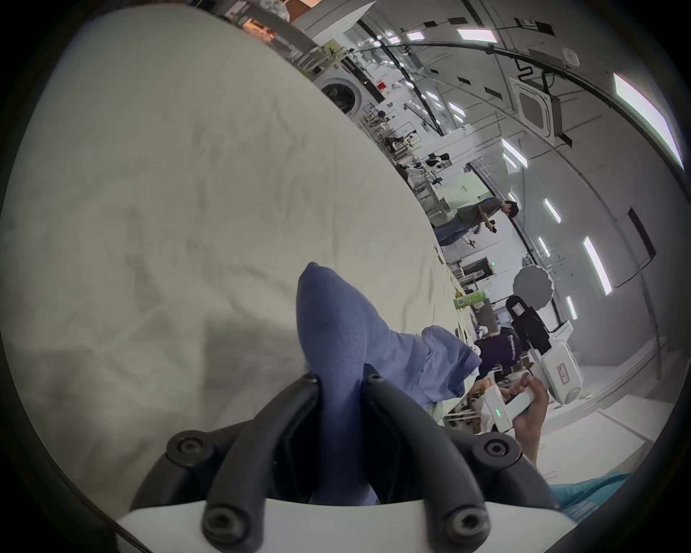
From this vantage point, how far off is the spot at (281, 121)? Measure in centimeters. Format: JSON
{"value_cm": 30.1}
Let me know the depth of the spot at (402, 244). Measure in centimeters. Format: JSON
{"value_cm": 56.2}
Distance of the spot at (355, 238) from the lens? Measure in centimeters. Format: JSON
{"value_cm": 34.5}
